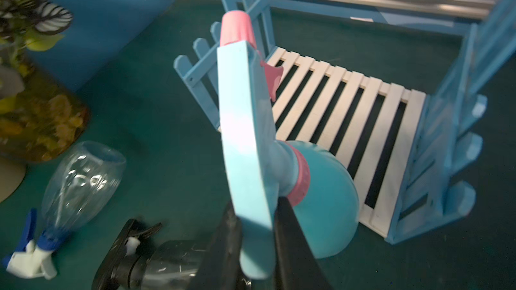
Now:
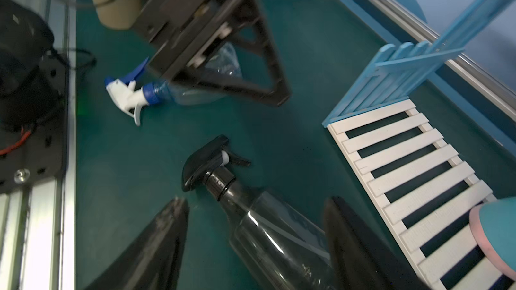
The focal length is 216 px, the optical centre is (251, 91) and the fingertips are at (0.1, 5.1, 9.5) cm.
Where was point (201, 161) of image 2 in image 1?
[104, 269]
